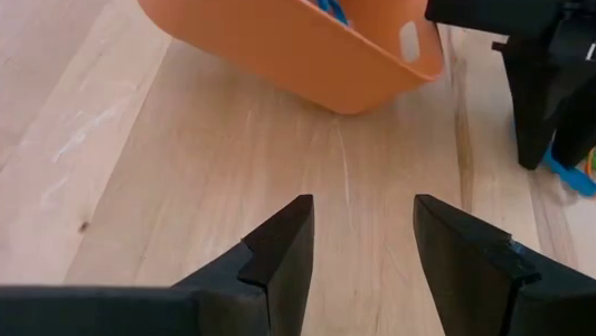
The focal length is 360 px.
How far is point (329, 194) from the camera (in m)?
0.20
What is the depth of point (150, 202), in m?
0.17
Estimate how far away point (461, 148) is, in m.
0.23
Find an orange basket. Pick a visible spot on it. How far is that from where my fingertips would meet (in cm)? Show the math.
Where the fingertips would meet: pixel (364, 216), depth: about 11.0 cm
Orange basket: pixel (294, 31), depth: about 15.6 cm
Forward = object depth - fingertip depth = 15.6 - 11.0 = 4.6 cm
Right of the fingertips: about -2.6 cm
Down from the fingertips: about -7.1 cm
Distance = sqrt(forward^2 + right^2 + down^2) = sqrt(4.6^2 + (-2.6)^2 + (-7.1)^2) = 8.9 cm
